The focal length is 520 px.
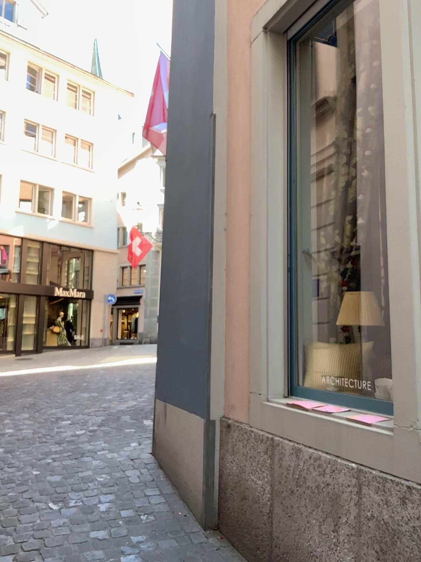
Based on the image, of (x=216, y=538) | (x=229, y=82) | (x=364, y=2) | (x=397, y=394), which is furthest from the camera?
(x=229, y=82)

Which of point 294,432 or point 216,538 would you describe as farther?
point 216,538

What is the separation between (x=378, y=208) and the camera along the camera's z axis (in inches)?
103

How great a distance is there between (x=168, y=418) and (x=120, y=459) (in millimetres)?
638

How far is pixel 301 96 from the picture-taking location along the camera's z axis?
289cm

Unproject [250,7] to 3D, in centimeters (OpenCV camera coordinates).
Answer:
(24, -161, 304)

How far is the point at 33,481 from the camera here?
3507 mm

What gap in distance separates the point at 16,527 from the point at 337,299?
7.06 ft

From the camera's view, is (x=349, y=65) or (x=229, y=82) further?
(x=229, y=82)

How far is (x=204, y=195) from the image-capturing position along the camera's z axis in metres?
3.36

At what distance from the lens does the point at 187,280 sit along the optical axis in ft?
11.5

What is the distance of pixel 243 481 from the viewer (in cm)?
273

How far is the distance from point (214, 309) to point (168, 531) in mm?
1253

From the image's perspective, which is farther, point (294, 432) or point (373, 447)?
point (294, 432)

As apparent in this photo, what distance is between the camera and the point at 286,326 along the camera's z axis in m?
2.71

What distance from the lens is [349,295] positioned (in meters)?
2.48

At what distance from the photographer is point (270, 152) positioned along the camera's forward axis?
2.85m

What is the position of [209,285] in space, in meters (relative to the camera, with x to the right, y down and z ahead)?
(-0.01, 0.03, 3.17)

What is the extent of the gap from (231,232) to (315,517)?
61.8 inches

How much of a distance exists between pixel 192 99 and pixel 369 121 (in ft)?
4.54

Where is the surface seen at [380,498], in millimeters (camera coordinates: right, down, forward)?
(588, 747, 1814)

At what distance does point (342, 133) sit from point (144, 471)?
8.59 feet

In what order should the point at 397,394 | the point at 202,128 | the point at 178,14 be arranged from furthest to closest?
the point at 178,14 → the point at 202,128 → the point at 397,394
